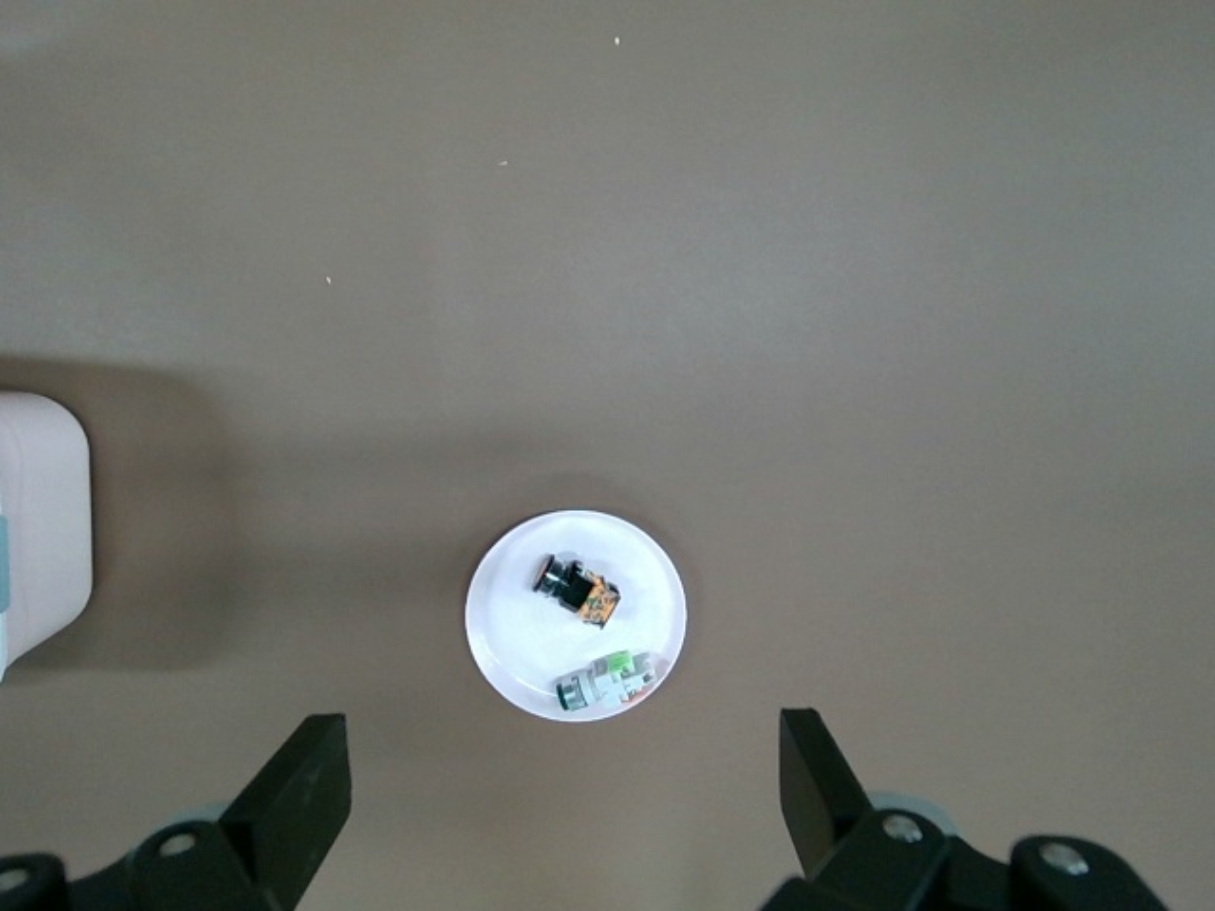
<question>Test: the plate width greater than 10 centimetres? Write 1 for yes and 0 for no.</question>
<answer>1</answer>
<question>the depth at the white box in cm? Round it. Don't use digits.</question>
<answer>Fifty-three centimetres</answer>
